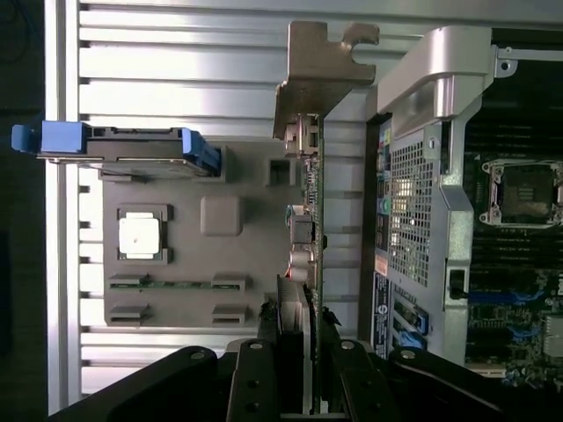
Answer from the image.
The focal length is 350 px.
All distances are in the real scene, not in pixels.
1. distance the spot at [455, 117] and the spot at [224, 75]
Best guess: 0.251 meters.
2. So how far away from us is the spot at [555, 145] in this picture?
Close to 0.374 meters.
3. Please verify whether the lens is less than 0.8 meters from the spot at [324, 285]. Yes or no?
yes
4. Camera distance of the spot at [361, 313]?
It's about 0.386 meters away.
